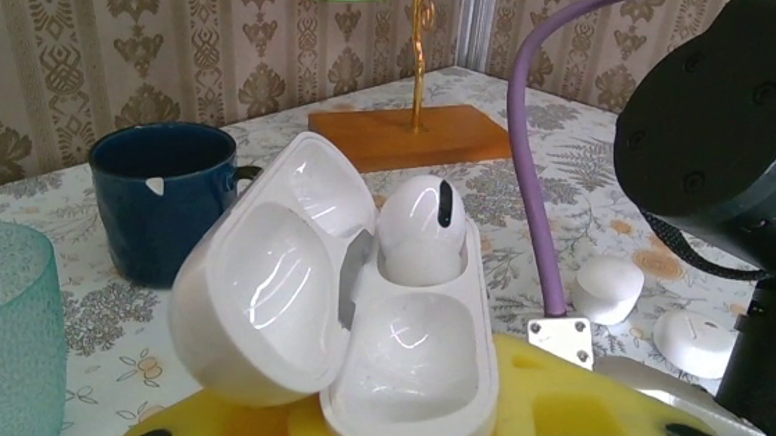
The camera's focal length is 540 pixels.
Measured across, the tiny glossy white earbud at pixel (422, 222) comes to 1.5 cm.
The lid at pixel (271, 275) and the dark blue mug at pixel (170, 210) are 29.2 cm apart.
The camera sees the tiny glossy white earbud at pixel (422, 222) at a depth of 8.8 cm.
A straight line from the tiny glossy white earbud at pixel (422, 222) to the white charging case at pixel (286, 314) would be 3.2 cm long.
